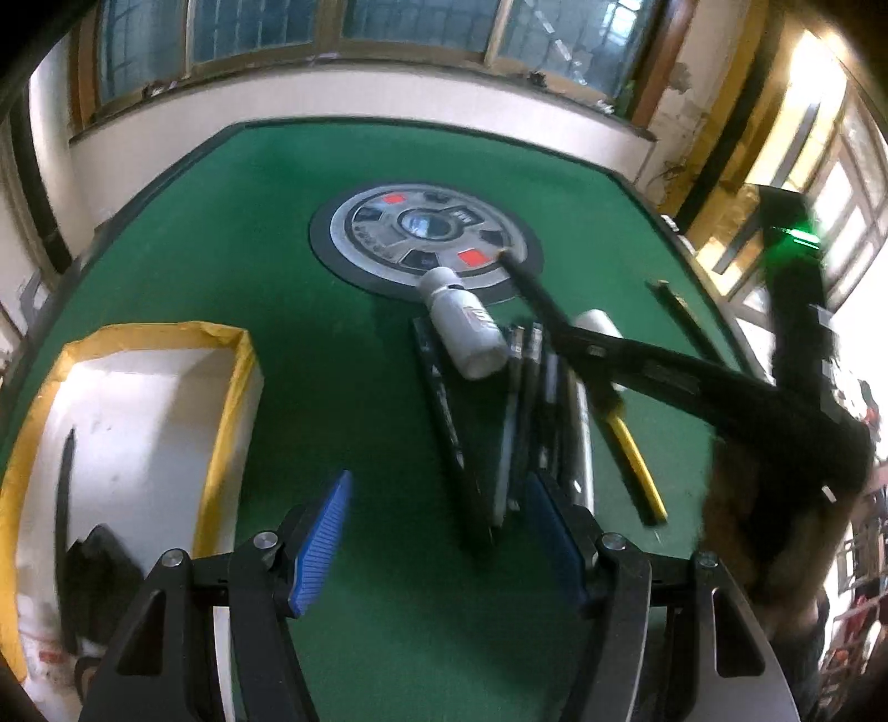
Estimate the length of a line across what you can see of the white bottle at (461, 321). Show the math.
Actual size ≈ 3.3 cm
Opposite edges: (438, 334), (485, 309)
Size in pixels = √((485 - 438)² + (334 - 309)²) = 53 px
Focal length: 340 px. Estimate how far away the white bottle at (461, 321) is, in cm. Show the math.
Depth = focal length · actual size / size in pixels = 340 · 3.3 / 53 = 21.2 cm
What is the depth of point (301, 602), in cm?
6.0
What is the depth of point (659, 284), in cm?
33.4
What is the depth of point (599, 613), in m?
0.052
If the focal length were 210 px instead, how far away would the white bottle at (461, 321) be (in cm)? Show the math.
Depth = focal length · actual size / size in pixels = 210 · 3.3 / 53 = 13.1 cm
